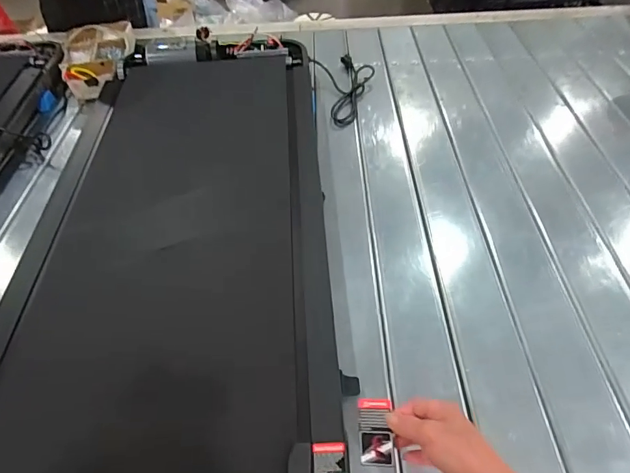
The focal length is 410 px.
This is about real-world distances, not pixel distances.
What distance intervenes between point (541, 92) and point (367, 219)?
632mm

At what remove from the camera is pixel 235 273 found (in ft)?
2.062

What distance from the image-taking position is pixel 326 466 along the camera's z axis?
0.456 metres

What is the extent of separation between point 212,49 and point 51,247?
0.673 meters

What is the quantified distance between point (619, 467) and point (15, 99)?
1394 mm

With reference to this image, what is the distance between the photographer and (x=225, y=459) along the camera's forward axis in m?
0.504

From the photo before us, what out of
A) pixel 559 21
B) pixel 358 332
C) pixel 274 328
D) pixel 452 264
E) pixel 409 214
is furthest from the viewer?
pixel 559 21

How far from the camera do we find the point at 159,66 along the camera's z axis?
3.491 feet

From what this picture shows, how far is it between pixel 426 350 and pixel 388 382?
0.250 ft

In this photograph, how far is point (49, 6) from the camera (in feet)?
4.525

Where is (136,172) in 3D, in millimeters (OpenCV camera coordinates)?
(-316, -112, 728)

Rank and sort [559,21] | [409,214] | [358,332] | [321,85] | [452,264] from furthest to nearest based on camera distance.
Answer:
[559,21]
[321,85]
[409,214]
[452,264]
[358,332]

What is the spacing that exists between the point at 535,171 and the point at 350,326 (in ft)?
1.727

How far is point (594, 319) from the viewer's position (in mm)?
625

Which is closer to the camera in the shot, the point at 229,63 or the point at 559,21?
the point at 229,63

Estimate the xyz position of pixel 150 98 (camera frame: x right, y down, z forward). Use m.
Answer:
(-0.427, -0.356, 1.068)

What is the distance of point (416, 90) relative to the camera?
1074 millimetres

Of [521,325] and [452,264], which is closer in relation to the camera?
[521,325]

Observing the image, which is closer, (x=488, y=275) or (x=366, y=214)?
(x=488, y=275)

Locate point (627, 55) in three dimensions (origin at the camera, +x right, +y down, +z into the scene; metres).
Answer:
(0.855, -0.495, 1.130)

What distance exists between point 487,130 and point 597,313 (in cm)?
50.8

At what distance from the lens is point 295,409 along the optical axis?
0.506 m

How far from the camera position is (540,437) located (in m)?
0.531
